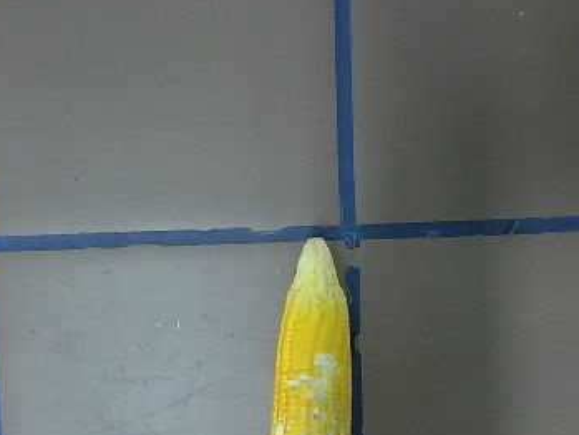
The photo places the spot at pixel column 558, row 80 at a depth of 19.1 inches.
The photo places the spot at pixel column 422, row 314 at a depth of 19.5 inches.
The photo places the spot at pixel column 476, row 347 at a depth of 19.5 inches.
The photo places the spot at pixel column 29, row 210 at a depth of 19.3 inches.
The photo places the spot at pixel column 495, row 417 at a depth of 19.6 inches.
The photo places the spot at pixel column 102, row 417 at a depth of 19.6 inches.
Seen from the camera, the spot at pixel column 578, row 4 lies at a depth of 19.0 inches.
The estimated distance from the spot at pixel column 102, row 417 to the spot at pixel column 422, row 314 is 8.7 inches.
